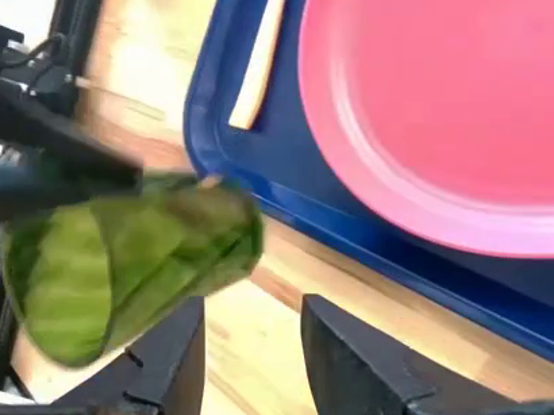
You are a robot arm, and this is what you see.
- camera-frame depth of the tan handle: 34 centimeters
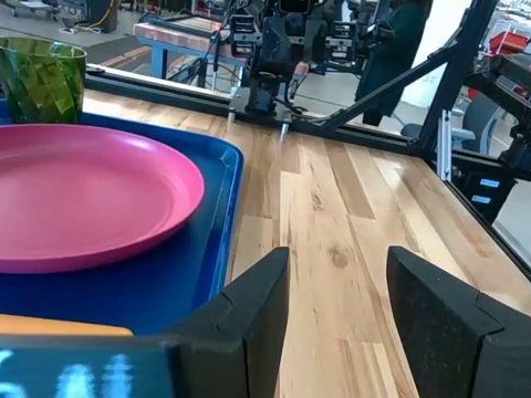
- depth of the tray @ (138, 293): 28 centimeters
